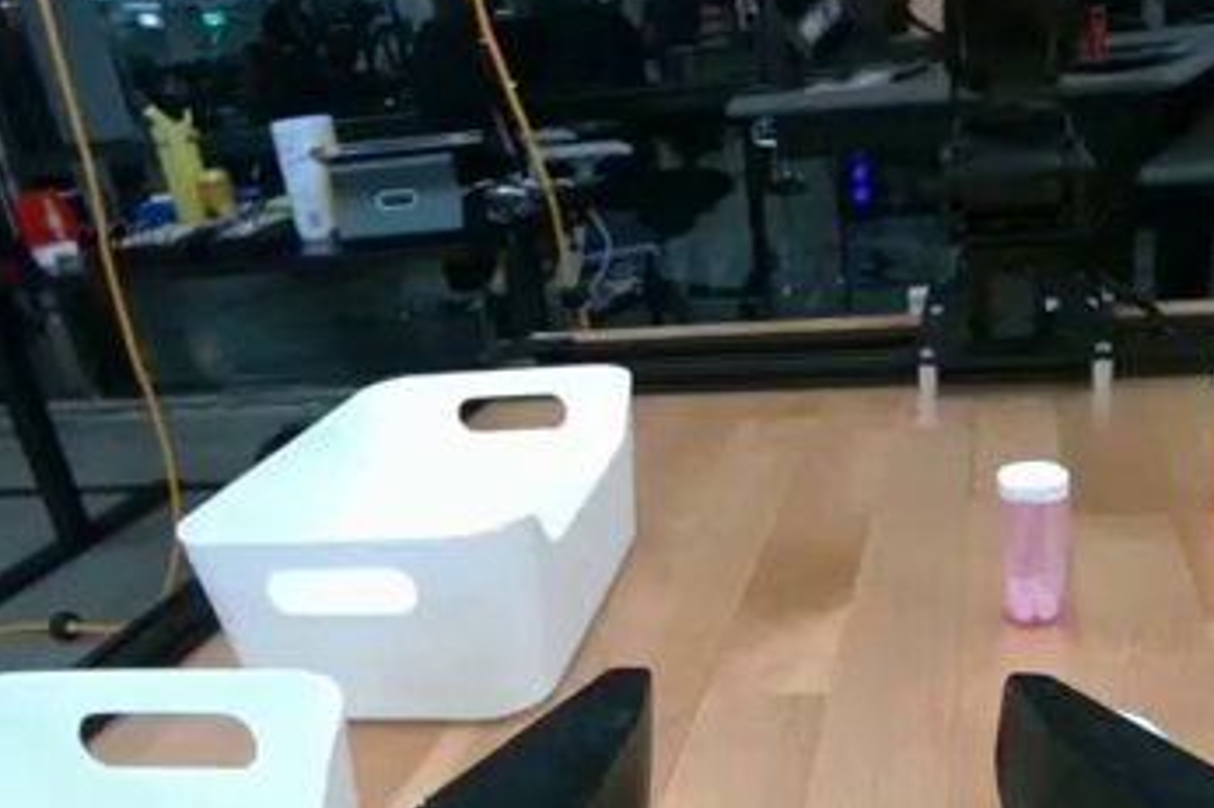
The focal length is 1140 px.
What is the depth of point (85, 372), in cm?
349.0
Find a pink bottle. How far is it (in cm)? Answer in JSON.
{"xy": [1037, 484], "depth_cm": 44.2}
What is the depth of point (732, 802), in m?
0.378
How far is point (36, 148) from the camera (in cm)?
234.0
